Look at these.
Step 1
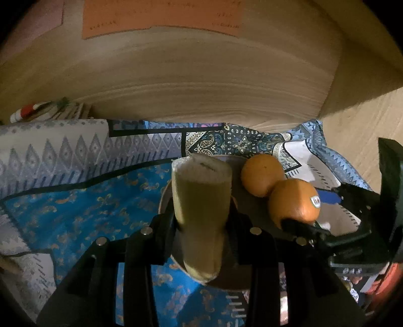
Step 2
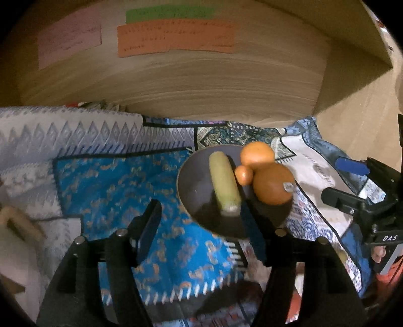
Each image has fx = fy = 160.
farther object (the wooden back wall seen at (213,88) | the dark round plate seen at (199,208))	The wooden back wall
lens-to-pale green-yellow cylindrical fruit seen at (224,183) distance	21 cm
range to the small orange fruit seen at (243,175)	24 cm
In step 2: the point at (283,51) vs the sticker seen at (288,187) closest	The sticker seen at (288,187)
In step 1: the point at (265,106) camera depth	27 cm
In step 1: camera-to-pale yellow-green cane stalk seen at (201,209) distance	8 cm
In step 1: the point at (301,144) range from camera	34 cm
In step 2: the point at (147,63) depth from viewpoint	21 cm
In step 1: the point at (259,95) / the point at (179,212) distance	25 cm
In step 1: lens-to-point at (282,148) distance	33 cm
